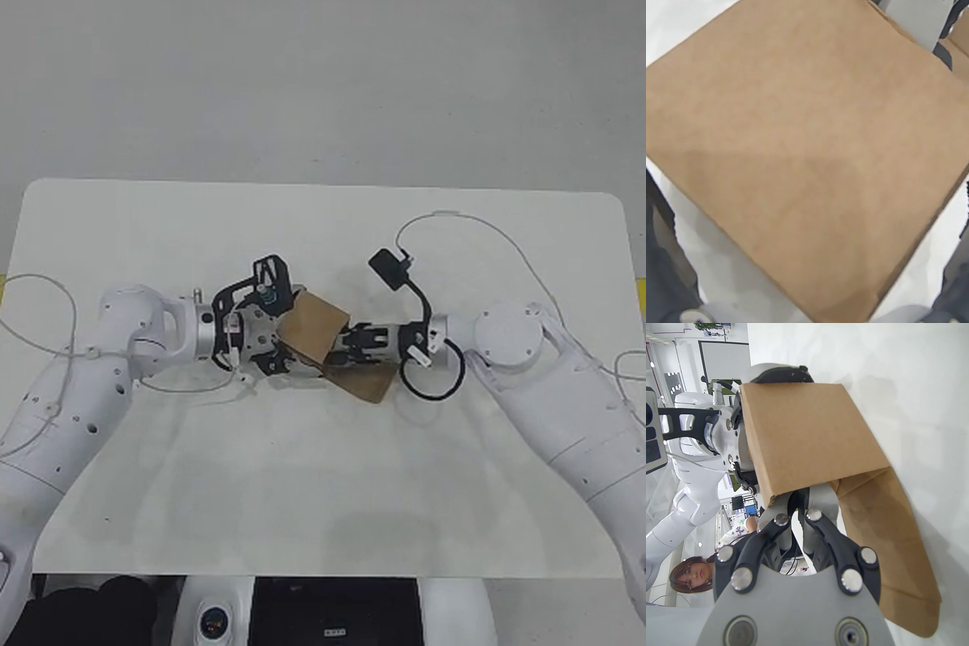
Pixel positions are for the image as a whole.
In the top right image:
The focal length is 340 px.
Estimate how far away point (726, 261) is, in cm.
14.3
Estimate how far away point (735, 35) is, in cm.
9.7
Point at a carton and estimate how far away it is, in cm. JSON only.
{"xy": [804, 171], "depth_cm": 8.4}
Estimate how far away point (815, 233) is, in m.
0.080
